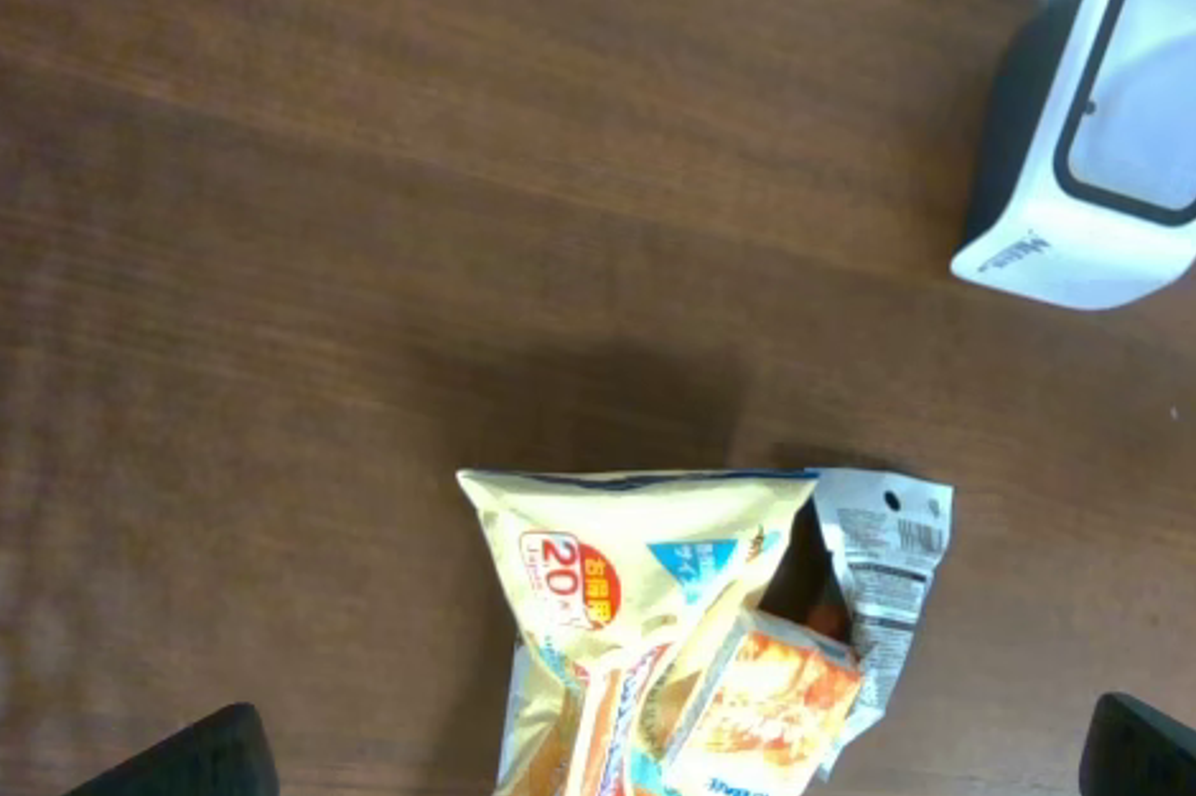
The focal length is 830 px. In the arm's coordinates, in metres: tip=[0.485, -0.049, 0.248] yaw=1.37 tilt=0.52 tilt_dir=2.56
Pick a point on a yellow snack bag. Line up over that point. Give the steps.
Yellow snack bag: pixel (639, 553)
Going straight down, the gripper lands at: (566, 568)
Gap right in the picture ≈ 0.025 m
Gap up in the picture ≈ 0.005 m
Picture right, in the arm's axes = (cos(yaw), sin(yaw)) = (cos(1.37), sin(1.37)) = (0.199, 0.980)
Picture up, in the arm's axes = (-sin(yaw), cos(yaw)) = (-0.980, 0.199)
Move = gap right × picture right + gap up × picture up = 0.025 × (0.199, 0.980) + 0.005 × (-0.980, 0.199) = (0.000, 0.025) m
Goal = tip + move = (0.485, -0.049) + (0.000, 0.025) = (0.485, -0.024) m
Distance to move = √(0.000² + 0.025²) = 0.025 m
Lined up already (within 0.02 m)? 0.025 ≥ 0.02, so no
